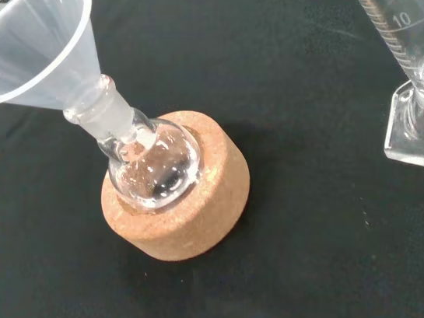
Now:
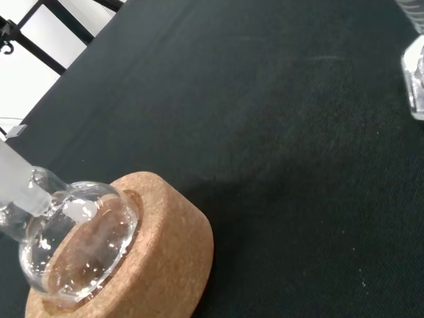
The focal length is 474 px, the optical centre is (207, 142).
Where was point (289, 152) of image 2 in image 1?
[311, 113]
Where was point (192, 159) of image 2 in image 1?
[220, 98]
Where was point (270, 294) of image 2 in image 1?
[298, 218]
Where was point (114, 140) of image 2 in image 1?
[130, 57]
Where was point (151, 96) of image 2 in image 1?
[165, 19]
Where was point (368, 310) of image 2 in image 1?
[370, 238]
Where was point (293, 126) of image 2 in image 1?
[315, 90]
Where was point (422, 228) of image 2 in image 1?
[411, 191]
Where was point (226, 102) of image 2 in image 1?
[249, 49]
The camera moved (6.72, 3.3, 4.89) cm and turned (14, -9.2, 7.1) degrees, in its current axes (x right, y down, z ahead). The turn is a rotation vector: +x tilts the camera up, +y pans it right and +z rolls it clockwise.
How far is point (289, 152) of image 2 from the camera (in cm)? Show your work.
Match in image 1: (311, 113)
Lens distortion: small
Without the rotation = (311, 113) rotated by (-14, 9.2, -7.1) degrees = (399, 213)
Parallax in x = 399 - 289 = 110 px
Pixels from centre = 399 - 207 = 192 px
Depth = (focal length · move right - pixels from centre · move ahead) / parallax = (474 · 6.72 - 192 · 4.89) / 110 = (3185.28 - 938.88) / 110 = 2246.4 / 110 = 20.4 cm
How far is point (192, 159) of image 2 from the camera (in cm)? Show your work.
Match in image 1: (220, 98)
Lens distortion: small
Without the rotation = (220, 98) rotated by (-14, 9.2, -7.1) degrees = (299, 209)
Parallax in x = 299 - 192 = 107 px
Pixels from centre = 299 - 207 = 92 px
Depth = (focal length · move right - pixels from centre · move ahead) / parallax = (474 · 6.72 - 92 · 4.89) / 107 = (3185.28 - 449.88) / 107 = 2735.4 / 107 = 25.6 cm
